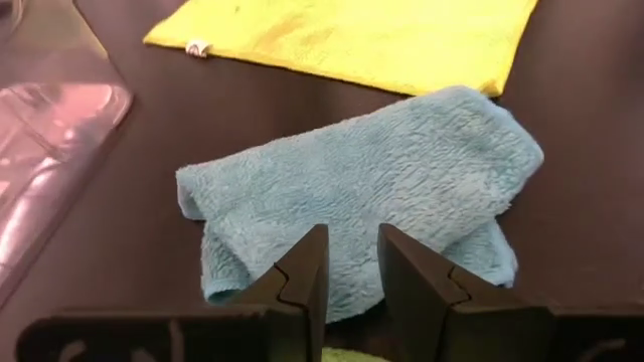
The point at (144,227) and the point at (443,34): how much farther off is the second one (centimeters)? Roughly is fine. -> 5 centimetres.
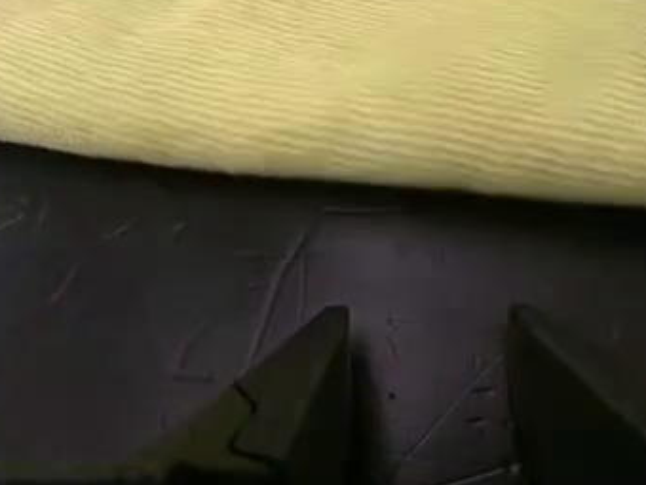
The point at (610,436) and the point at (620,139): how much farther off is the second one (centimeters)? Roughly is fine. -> 3 centimetres.
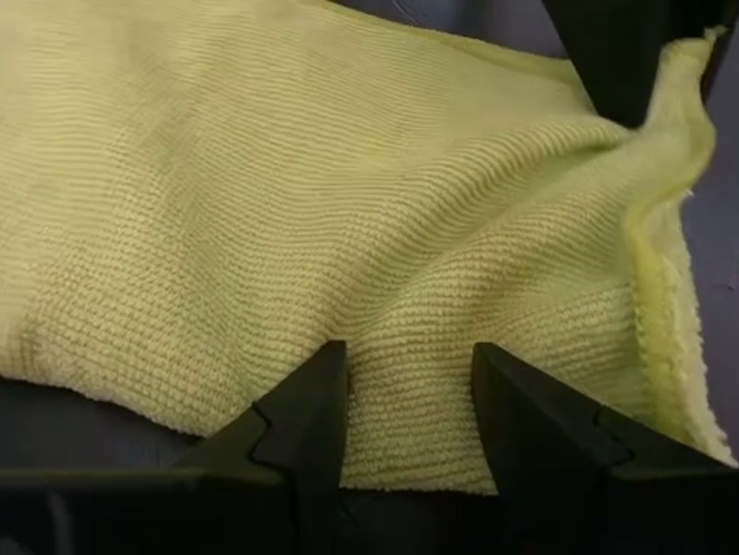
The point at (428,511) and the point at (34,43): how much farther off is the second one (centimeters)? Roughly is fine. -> 4 centimetres.
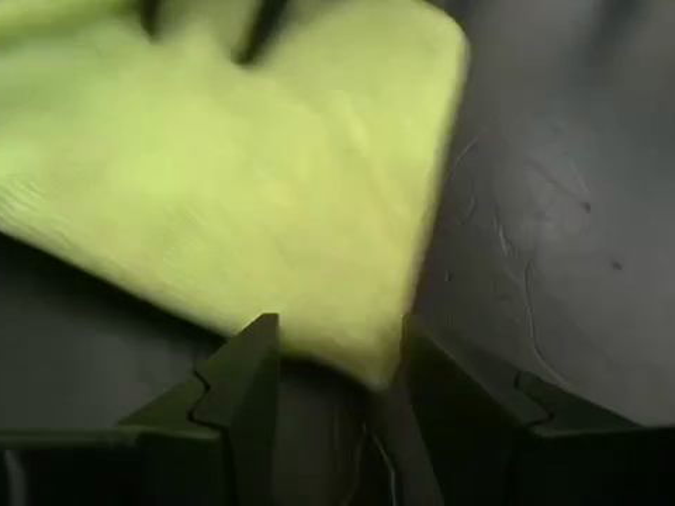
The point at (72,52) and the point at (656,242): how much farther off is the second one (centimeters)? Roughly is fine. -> 3 centimetres.
